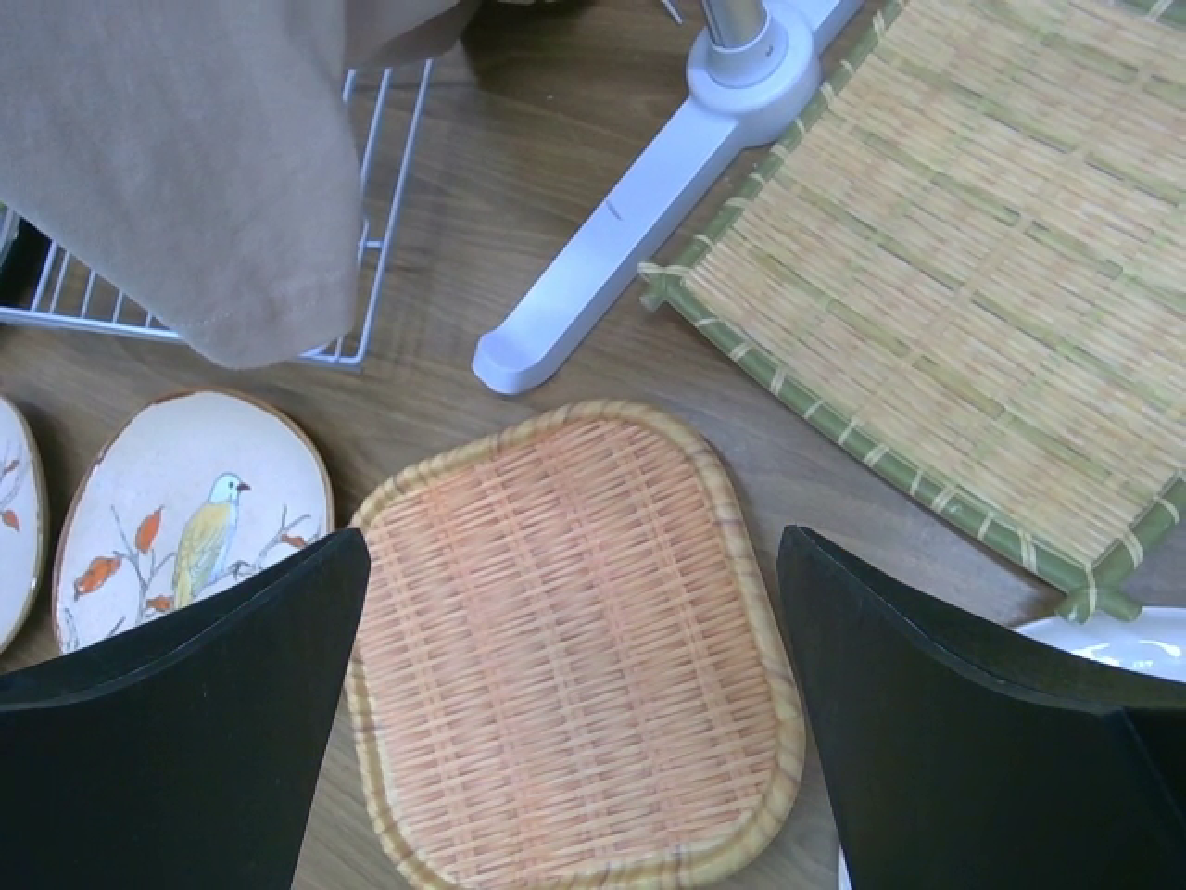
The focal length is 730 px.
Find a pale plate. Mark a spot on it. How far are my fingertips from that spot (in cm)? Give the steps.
Where the fingertips would meet: at (568, 545), depth ≈ 14.9 cm
Pale plate: at (23, 486), depth ≈ 46.0 cm
Forward = object depth − fingertip depth = 46.0 − 14.9 = 31.1 cm
Right of the fingertips ≈ -36.2 cm
Down from the fingertips ≈ 0.4 cm
Straight-line distance = √(forward² + right² + down²) = √(31.1² + (-36.2)² + 0.4²) = 47.7 cm
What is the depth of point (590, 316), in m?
0.342
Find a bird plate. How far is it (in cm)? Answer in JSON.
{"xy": [208, 490], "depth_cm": 40.6}
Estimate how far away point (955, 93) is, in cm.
30.4
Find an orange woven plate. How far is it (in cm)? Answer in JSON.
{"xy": [575, 696], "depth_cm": 31.6}
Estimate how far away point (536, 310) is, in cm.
34.2
